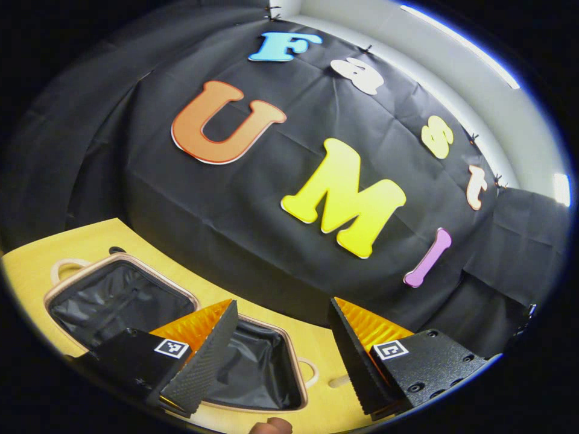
How far off is the point at (303,363) from whoever took this picture? Tell me briefly. -> Seen from the camera, the point at (303,363) lies at a depth of 14.5 in.
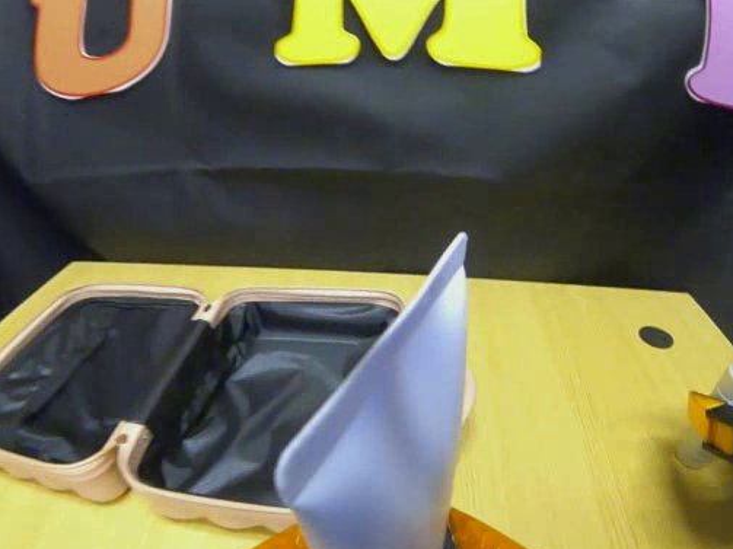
How far off is the point at (147,377) from whoever took this picture? Tell me briefly. -> Seen from the camera, the point at (147,377) lies at a depth of 15.9 in.
